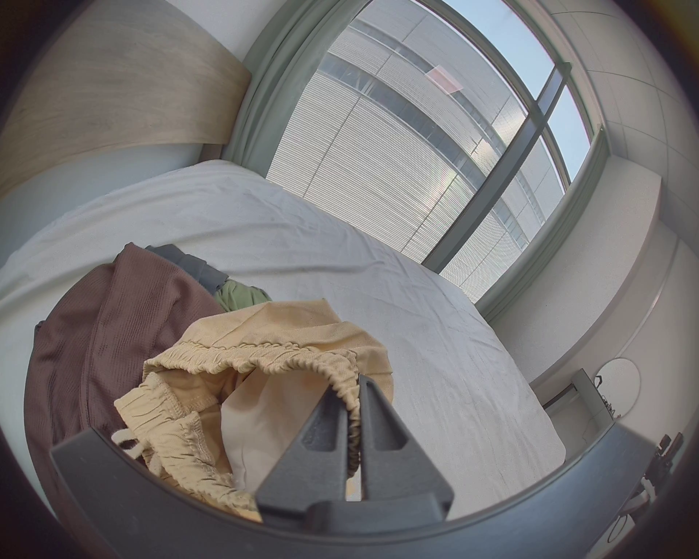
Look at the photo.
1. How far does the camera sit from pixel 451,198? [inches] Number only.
47.6
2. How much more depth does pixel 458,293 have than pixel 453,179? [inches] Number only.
7.7
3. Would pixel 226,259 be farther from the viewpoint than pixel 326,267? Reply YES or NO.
NO
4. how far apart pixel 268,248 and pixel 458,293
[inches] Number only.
54.3
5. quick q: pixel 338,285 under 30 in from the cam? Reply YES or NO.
YES
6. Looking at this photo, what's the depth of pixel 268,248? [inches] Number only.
16.9
